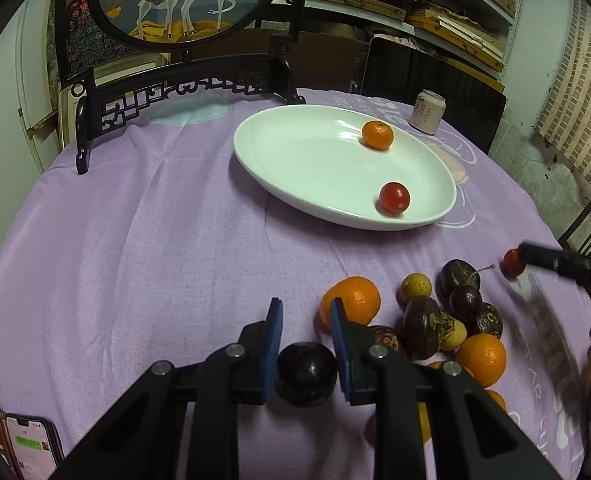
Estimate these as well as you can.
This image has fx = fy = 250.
farther one between the white plate located at x=305, y=164 and the red tomato located at x=394, y=198:
white plate
the white plate located at x=305, y=164–the drink can located at x=428, y=116 distance (inches):
13.5
the dark purple plum located at x=306, y=373 z distance from camera (inches):
3.4
distance camera to the spot at x=324, y=125 (inches):
13.0
the drink can located at x=428, y=116 z distance from camera (inches):
16.1
the dark purple plum located at x=306, y=373 ↔ the red tomato located at x=394, y=198 distance (inches):
6.7
